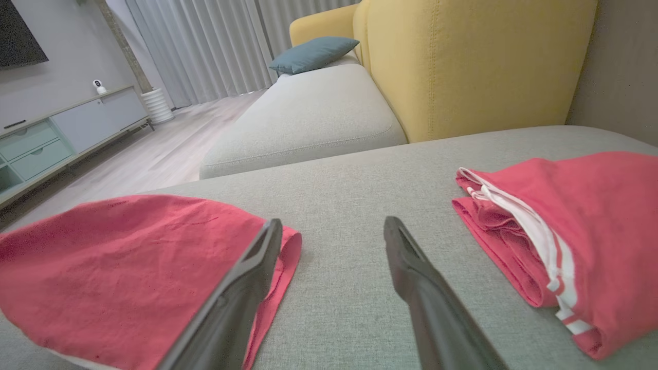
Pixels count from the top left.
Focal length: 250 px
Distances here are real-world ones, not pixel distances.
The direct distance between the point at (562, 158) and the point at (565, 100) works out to 0.290 m.
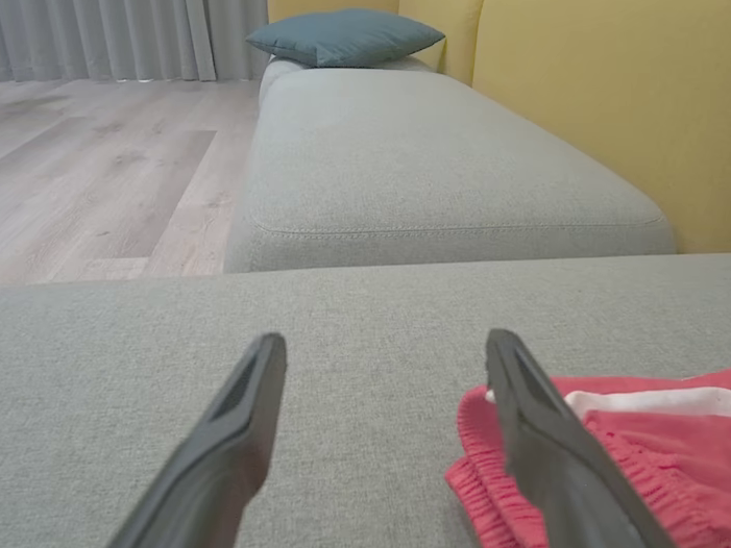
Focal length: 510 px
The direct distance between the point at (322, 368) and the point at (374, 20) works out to 1.651 m.
